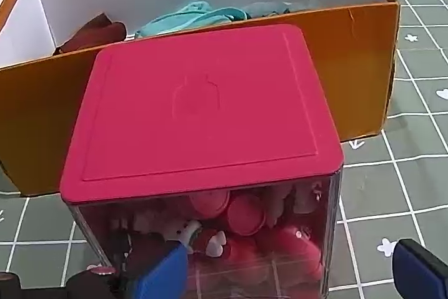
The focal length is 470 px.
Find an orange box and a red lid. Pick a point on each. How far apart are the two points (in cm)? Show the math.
Orange box: at (23, 91), depth ≈ 25.2 cm
Red lid: at (227, 107), depth ≈ 20.4 cm
Difference in the image plane ≈ 13.7 cm
Depth difference = 25.2 - 20.4 = 4.8 cm
Total distance = sqrt(difference in the image plane^2 + depth difference^2) = sqrt(13.7^2 + 4.8^2) = 14.5 cm
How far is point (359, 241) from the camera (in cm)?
28.6
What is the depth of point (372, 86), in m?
0.321
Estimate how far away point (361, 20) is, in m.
0.280
